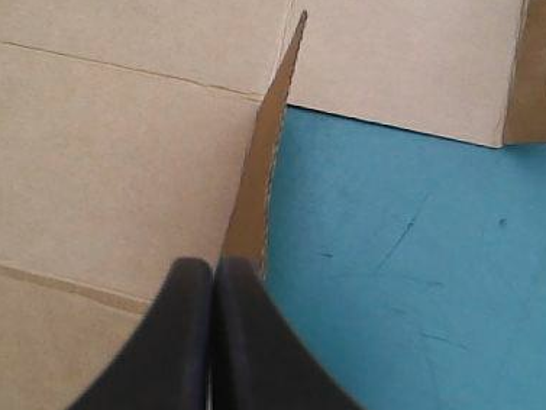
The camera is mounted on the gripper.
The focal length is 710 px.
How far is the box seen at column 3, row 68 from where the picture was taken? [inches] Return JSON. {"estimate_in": 13.1}
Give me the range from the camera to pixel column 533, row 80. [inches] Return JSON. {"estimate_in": 12.7}
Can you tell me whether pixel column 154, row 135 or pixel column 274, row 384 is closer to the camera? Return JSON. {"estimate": "pixel column 274, row 384"}
